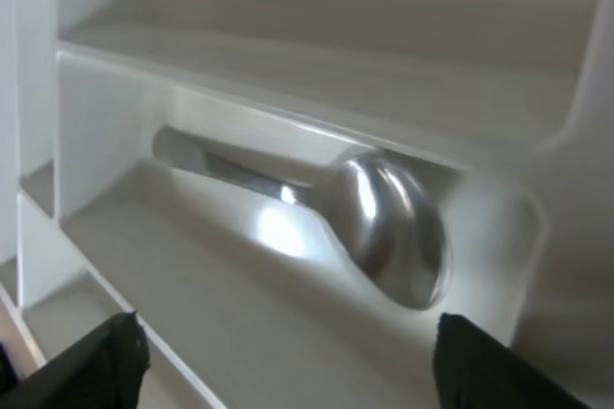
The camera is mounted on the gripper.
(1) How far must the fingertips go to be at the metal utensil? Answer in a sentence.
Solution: That's about 2.6 inches.
